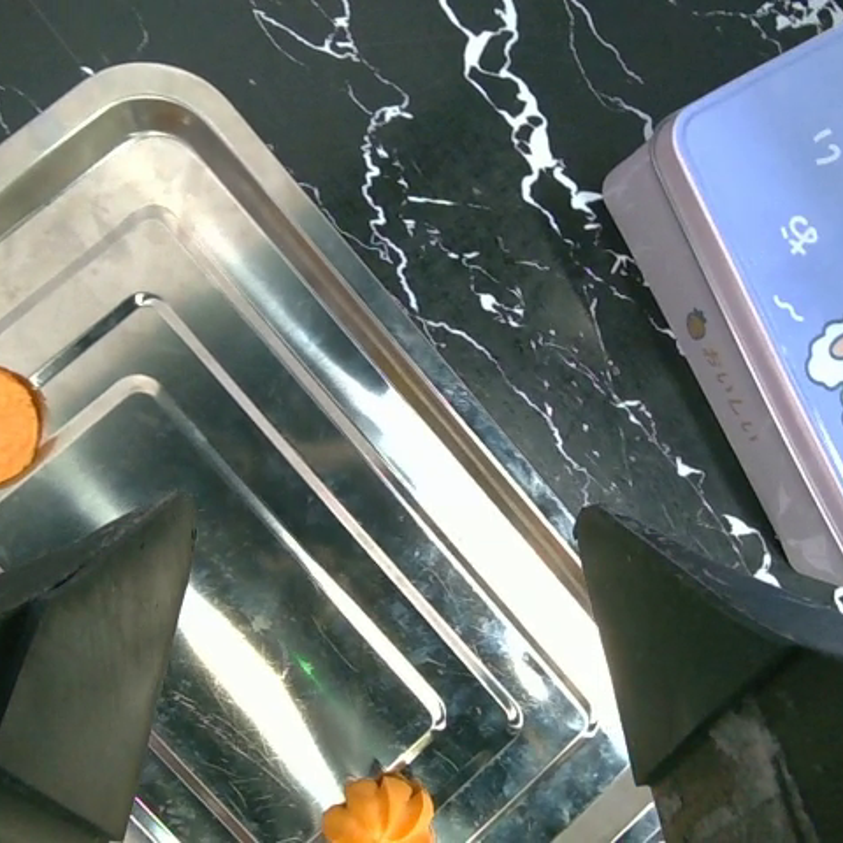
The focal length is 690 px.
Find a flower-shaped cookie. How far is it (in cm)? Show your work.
Position in the image: (389, 808)
Edges: (329, 808), (432, 808)
Span in the image = 432 - 329 = 103 px
Real span ≈ 3.9 cm
Depth = focal length × real span / span in the image = 690 × 3.9 / 103 = 26.1 cm
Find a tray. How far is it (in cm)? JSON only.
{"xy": [385, 615], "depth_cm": 26.2}
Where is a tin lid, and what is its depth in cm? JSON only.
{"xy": [819, 162], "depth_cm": 22.6}
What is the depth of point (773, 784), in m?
0.07
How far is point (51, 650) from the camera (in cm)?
8.3
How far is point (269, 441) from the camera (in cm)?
25.6
